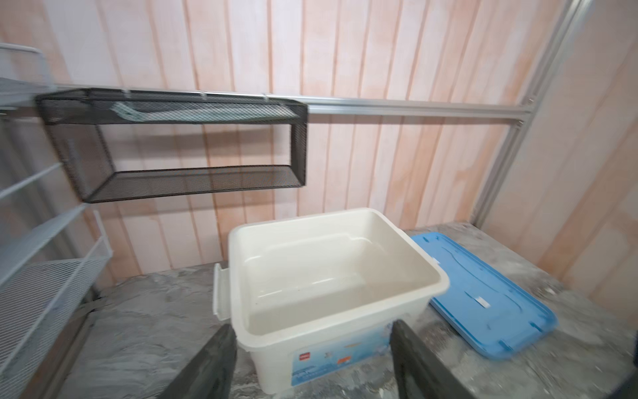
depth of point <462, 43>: 555 mm.
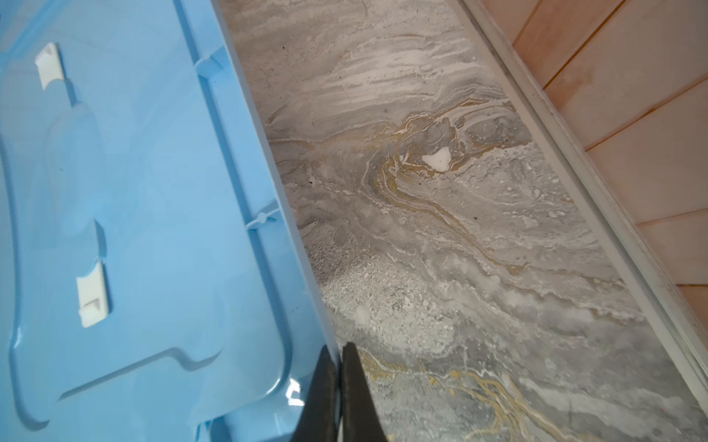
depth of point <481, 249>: 178 mm.
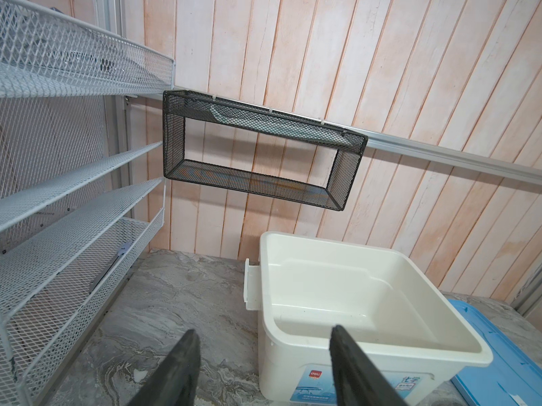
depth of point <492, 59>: 497 mm.
